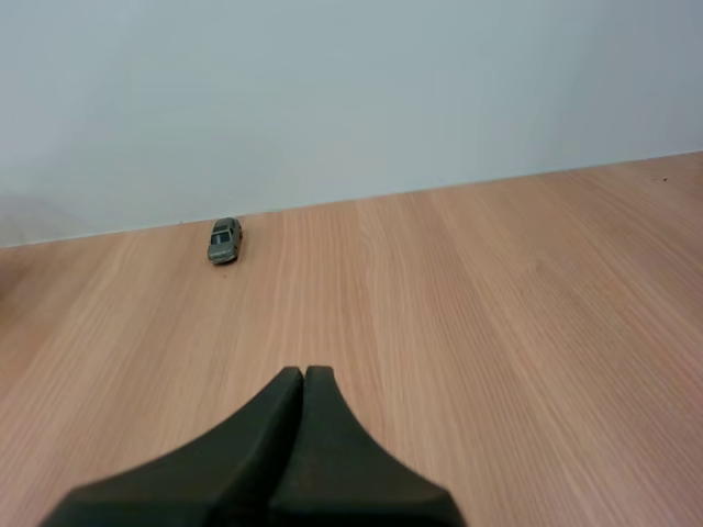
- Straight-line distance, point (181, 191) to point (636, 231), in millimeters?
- ~452 millimeters
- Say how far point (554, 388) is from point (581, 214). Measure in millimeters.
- ~218 millimeters
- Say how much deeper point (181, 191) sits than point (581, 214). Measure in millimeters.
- ~66 millimeters
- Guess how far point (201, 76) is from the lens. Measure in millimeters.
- ~401 millimeters
